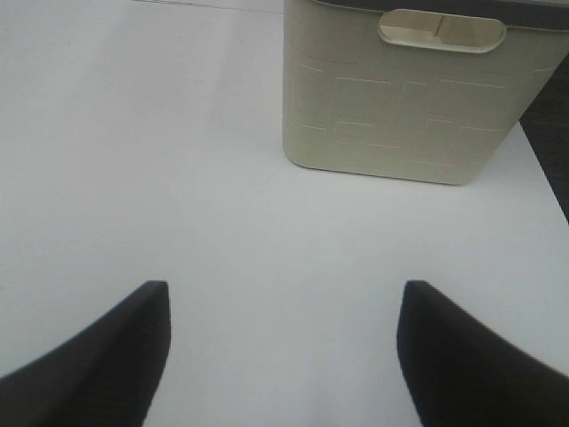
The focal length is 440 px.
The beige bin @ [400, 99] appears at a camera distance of 14.8 inches.
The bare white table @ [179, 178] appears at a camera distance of 18.0 inches.
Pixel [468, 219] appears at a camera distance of 17.7 inches.
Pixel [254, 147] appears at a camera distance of 19.4 inches.
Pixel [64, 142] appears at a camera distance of 18.7 inches.
